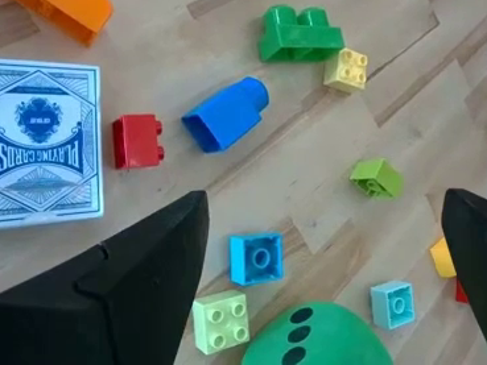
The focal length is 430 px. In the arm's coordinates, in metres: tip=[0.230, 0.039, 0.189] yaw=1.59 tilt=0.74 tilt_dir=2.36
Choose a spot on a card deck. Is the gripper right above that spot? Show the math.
Card deck: at (33, 141)
Going straight down, the gripper lands at: (137, 198)
Offset right in the image: about -0.062 m
Offset up in the image: about 0.031 m
Image right, in the arm's axes = (cos(yaw), sin(yaw)) = (cos(1.59), sin(1.59)) = (-0.019, 1.000)
Image up, in the arm's axes = (-sin(yaw), cos(yaw)) = (-1.000, -0.019)
Move = offset right * image right + offset up * image up = -0.062 * (-0.019, 1.000) + 0.031 * (-1.000, -0.019) = (-0.030, -0.063) m
New position = tip + move = (0.230, 0.039) + (-0.030, -0.063) = (0.200, -0.024) m
Distance to move = sqrt((-0.030)^2 + (-0.063)^2) = 0.070 m
Lined up (within 0.02 m)? 0.070 >= 0.02, so no
